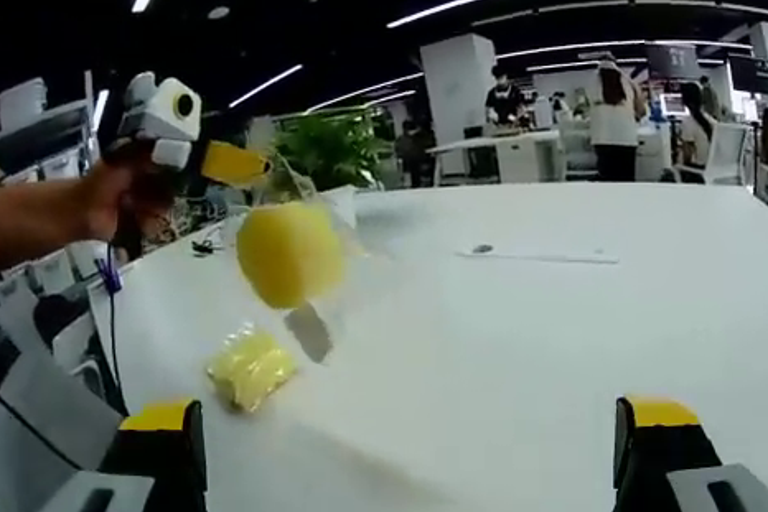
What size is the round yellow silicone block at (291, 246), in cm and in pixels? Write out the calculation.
True size ≈ 6.8 cm
Edge pixels: (273, 204), (314, 298)
Size in pixels = √((314 − 273)² + (298 − 204)²) = 103 px
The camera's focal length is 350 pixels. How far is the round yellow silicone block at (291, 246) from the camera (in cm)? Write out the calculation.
Depth = focal length × true size / size in pixels = 350 × 6.8 / 103 = 23.1 cm
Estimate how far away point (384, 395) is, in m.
0.322
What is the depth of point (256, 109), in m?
5.395
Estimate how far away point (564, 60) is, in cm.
525.5
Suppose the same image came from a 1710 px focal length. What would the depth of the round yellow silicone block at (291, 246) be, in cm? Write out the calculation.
Depth = focal length × true size / size in pixels = 1710 × 6.8 / 103 = 112.9 cm
